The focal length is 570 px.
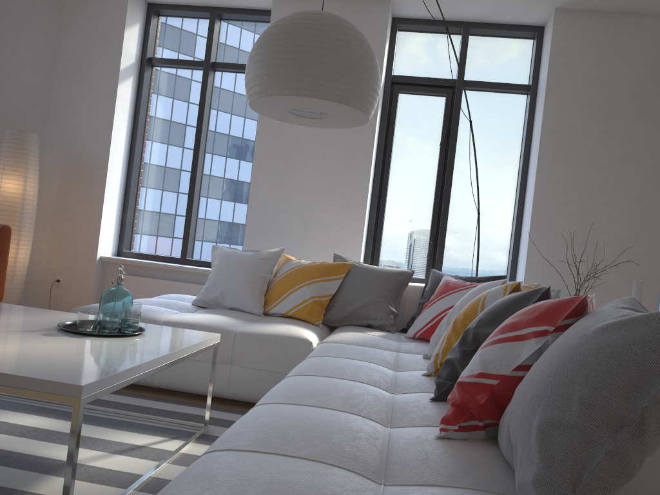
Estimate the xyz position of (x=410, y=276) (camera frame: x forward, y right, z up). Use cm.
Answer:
(369, 52, -19)

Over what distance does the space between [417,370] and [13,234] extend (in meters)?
3.65

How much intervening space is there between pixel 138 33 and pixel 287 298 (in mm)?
3259

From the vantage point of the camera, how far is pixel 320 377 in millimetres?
2004

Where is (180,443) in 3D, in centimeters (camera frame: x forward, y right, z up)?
(234, -61, -80)

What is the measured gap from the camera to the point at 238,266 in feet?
11.9

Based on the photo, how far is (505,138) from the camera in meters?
5.01

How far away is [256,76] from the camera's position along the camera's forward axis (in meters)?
2.34

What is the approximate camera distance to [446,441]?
1.39 meters

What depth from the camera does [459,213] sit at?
505 centimetres

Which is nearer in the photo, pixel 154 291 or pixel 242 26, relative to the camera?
pixel 154 291

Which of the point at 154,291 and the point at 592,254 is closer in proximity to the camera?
the point at 592,254

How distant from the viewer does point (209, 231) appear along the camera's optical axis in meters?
5.35

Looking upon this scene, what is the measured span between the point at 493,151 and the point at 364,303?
7.55 ft

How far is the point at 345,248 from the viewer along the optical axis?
4709 mm

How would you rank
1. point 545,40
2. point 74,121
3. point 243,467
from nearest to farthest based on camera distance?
1. point 243,467
2. point 545,40
3. point 74,121

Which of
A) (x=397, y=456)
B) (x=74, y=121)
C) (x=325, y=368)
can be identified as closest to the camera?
(x=397, y=456)

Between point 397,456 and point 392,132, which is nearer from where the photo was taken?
point 397,456

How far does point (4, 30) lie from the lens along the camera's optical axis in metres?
4.88

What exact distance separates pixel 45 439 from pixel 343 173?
3108 millimetres

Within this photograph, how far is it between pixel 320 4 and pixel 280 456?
4.37 m

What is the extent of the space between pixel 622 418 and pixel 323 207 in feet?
12.7

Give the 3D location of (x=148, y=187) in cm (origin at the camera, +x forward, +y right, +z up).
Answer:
(545, -173, 57)
